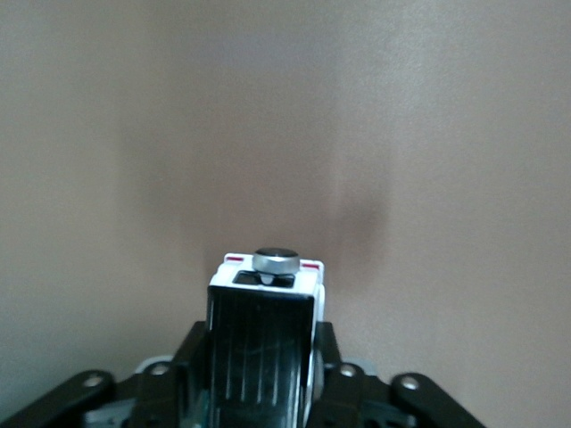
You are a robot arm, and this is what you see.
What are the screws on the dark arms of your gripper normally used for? Screws are normally used to fasten parts together.
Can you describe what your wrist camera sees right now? I see a plain, smooth surface filling most of the view, with a soft, darker shadow near the middle. At the bottom is my gripper, with a black and white central body and dark arms spreading out to both sides.
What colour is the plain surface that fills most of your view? Greyish beige
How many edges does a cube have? A cube has twelve edges.
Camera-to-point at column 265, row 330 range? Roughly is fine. It's about 5 inches away.
